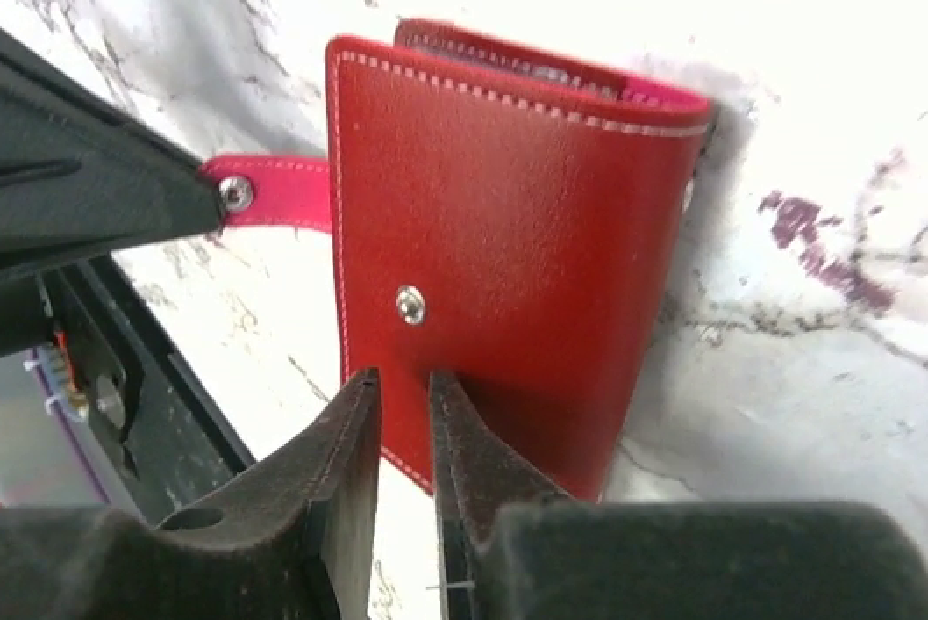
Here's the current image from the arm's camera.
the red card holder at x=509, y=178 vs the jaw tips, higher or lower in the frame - Higher.
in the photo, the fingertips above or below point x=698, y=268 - Below.
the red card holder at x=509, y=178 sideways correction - 20 mm to the right.
